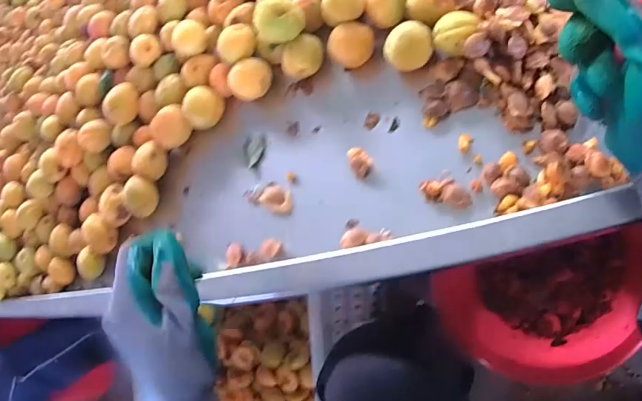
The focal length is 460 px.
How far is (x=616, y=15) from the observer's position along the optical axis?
187mm

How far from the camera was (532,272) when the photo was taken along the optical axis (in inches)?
23.90

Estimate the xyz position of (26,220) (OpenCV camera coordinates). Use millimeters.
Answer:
(-443, 37, 584)

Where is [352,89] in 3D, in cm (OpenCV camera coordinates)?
(3.0, -10.7, 43.7)

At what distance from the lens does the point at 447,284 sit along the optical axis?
0.523 meters

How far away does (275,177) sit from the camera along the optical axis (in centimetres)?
46.0

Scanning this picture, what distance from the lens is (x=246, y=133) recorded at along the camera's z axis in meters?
0.482

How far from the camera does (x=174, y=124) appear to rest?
1.612ft

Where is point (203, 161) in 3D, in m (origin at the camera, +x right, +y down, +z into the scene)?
(-0.133, -0.042, 0.505)

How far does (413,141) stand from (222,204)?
21.2 centimetres

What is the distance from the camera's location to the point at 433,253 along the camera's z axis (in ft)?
1.072

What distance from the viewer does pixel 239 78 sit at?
17.95 inches

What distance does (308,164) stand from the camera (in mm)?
446
